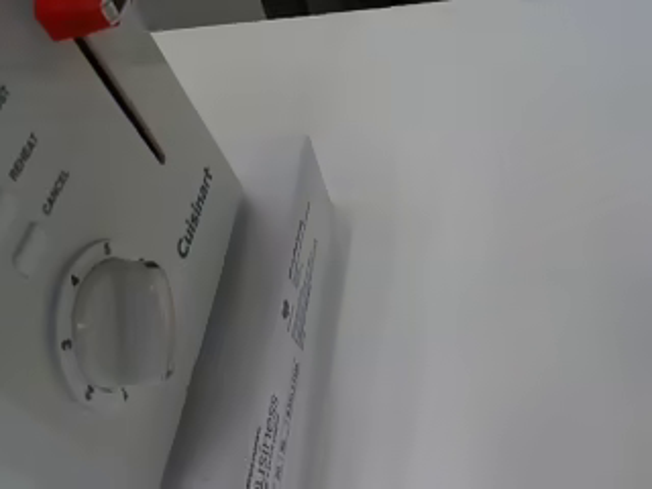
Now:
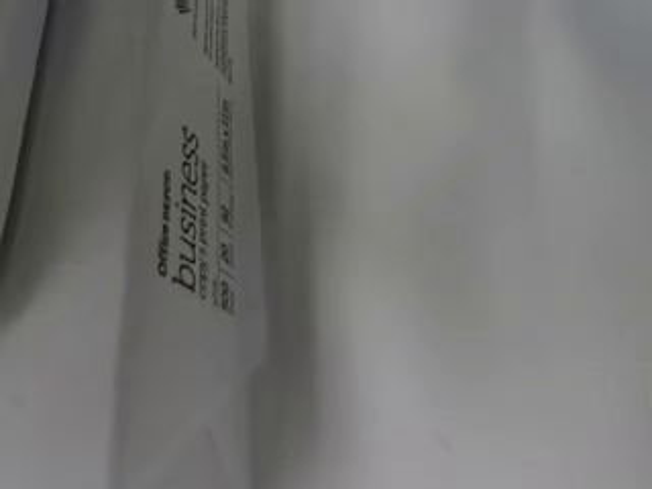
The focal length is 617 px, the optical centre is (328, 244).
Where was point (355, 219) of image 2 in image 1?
[363, 439]
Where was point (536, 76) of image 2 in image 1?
[485, 369]
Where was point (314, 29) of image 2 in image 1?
[355, 302]
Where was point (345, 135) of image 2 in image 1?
[364, 380]
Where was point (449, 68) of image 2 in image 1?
[434, 350]
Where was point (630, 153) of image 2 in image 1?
[531, 434]
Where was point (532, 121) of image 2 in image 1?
[479, 398]
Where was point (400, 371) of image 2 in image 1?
out of view
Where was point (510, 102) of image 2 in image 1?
[467, 383]
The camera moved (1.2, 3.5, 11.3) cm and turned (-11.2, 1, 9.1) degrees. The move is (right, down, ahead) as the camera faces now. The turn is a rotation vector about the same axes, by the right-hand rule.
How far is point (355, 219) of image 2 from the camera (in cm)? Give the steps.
In image 1: (363, 439)
Lens distortion: small
With the camera's turn undone = (363, 439) rotated by (11.2, -1, -9.1) degrees = (371, 306)
Parallax in y = 306 - 219 = 87 px
Pixels from centre = 306 - 244 = 62 px
Depth = (focal length * move down - pixels from centre * move ahead) / parallax = (617 * 3.5 - 62 * 11.3) / 87 = (2159.5 - 700.6) / 87 = 1458.9 / 87 = 16.8 cm
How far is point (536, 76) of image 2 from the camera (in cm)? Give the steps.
In image 1: (485, 369)
Lens distortion: small
With the camera's turn undone = (485, 369) rotated by (11.2, -1, -9.1) degrees = (479, 222)
Parallax in y = 222 - 76 = 146 px
Pixels from centre = 222 - 244 = -22 px
Depth = (focal length * move down - pixels from centre * move ahead) / parallax = (617 * 3.5 - (-22) * 11.3) / 146 = (2159.5 - (-248.6)) / 146 = 2408.1 / 146 = 16.5 cm
